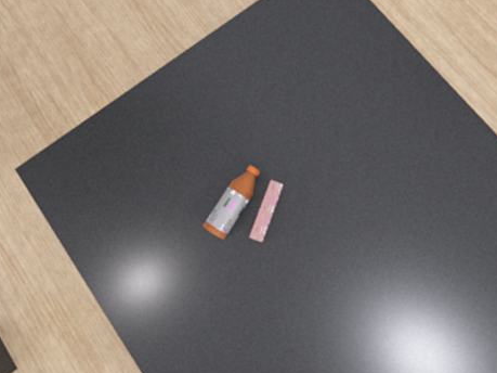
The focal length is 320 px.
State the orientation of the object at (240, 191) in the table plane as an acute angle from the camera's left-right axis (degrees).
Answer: around 57 deg
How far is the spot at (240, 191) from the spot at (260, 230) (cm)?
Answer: around 10.4 cm
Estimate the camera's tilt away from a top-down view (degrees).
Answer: around 9 deg
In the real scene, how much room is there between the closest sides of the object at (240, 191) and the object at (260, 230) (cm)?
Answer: around 3.3 cm
